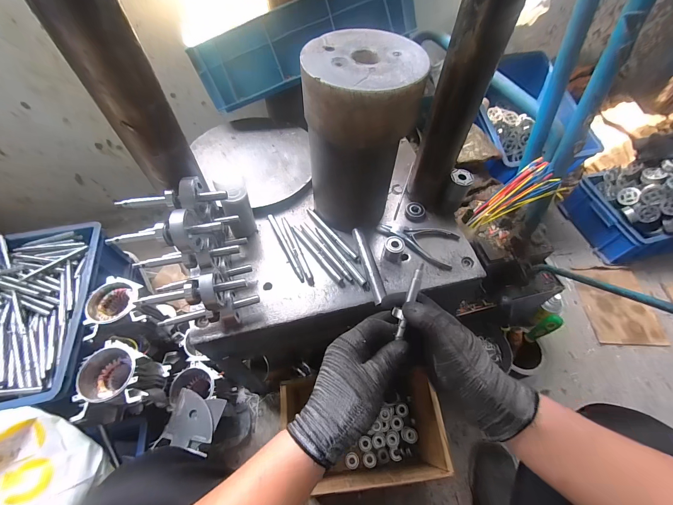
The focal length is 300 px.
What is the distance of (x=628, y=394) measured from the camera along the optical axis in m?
0.806

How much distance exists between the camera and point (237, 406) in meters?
0.750

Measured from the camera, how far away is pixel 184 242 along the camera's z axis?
0.335 m

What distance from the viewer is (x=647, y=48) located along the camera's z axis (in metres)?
1.178

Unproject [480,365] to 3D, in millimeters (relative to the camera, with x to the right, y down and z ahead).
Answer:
(134, 106, 277)

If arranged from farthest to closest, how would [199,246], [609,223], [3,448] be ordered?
[609,223]
[3,448]
[199,246]

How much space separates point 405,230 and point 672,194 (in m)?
0.928

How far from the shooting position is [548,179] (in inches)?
18.90

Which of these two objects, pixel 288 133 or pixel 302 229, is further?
pixel 288 133

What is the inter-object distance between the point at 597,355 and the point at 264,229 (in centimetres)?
98.9

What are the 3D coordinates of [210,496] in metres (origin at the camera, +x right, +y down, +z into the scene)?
(-0.110, 0.213, 0.260)

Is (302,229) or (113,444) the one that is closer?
(302,229)

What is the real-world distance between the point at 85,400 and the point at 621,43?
94.6 cm

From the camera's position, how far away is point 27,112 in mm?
796

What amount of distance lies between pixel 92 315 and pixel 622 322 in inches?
54.87

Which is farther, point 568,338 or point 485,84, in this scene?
point 568,338

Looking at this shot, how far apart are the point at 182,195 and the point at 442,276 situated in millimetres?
388

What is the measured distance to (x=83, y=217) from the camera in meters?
1.070

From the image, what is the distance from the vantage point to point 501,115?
97.5 cm

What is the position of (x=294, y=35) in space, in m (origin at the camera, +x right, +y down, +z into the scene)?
(-0.078, -0.407, 0.557)

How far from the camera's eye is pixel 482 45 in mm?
347

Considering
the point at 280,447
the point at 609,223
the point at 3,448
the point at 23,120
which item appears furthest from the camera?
the point at 609,223

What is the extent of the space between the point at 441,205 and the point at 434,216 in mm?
24
